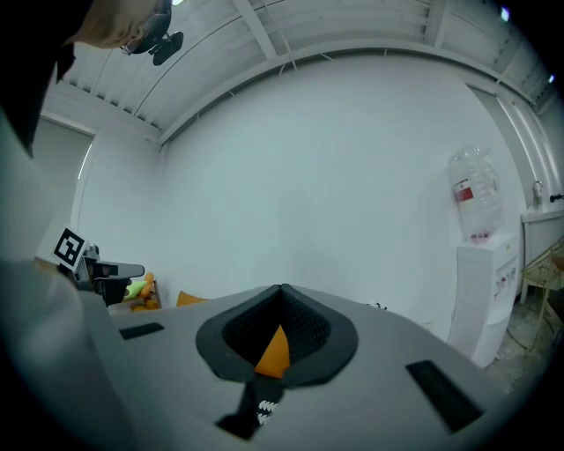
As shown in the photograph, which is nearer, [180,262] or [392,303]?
[392,303]

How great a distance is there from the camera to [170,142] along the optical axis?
4.796 ft

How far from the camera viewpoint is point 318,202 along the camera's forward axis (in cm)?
69.9

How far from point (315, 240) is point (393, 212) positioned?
42.8 centimetres

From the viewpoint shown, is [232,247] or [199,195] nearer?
[232,247]

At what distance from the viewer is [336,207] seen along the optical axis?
0.67m

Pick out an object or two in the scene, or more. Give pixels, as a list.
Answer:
- water bottle (473,195)

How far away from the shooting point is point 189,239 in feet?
3.31

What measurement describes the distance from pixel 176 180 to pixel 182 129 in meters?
0.87

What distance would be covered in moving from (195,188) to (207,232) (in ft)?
1.48

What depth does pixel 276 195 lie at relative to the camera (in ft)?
2.58

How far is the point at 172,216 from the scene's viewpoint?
45.19 inches

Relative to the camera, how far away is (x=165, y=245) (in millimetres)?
1153

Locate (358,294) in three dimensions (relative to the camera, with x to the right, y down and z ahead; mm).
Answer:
(374, 366, 574)

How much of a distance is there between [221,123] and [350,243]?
4.992 feet

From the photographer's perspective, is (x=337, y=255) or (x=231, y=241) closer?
(x=337, y=255)

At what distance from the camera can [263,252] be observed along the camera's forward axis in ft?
2.53

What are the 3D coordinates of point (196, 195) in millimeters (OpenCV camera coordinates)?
(-775, -232, 1041)
